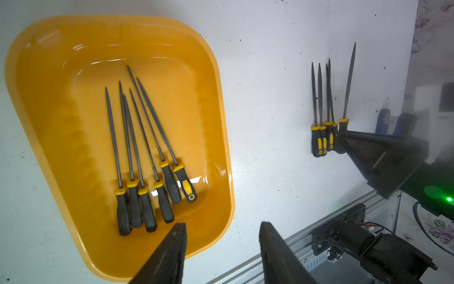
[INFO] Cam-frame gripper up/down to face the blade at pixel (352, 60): up
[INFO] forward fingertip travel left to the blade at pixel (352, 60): 313 mm
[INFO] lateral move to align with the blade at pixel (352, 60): right by 275 mm
